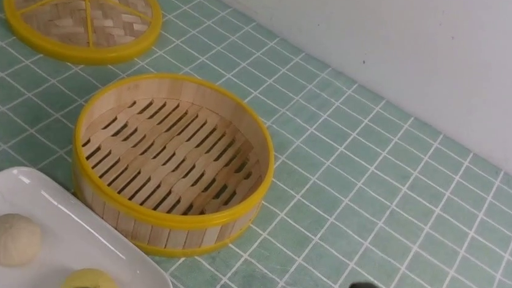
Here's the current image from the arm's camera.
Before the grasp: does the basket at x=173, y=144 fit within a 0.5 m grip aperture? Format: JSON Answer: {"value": true}
